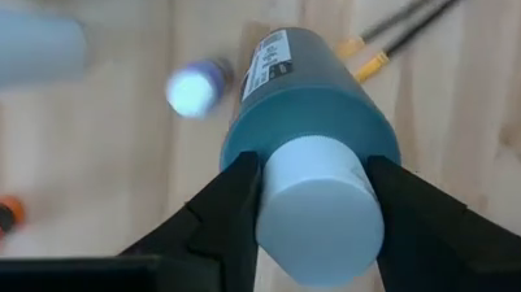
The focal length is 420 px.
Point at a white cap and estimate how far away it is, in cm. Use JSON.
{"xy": [320, 216], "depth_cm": 8.4}
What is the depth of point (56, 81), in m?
0.34
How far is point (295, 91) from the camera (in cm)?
10.6
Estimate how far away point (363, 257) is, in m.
0.09
